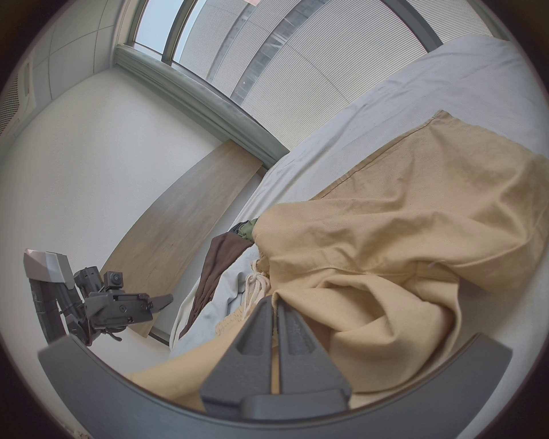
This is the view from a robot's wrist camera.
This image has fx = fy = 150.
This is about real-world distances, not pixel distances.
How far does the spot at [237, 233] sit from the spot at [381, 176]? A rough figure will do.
41 cm

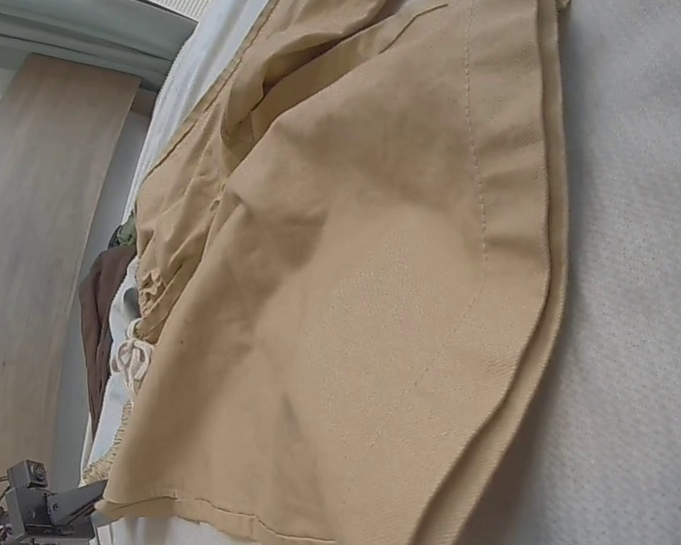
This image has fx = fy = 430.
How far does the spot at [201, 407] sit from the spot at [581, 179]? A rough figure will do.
23 cm

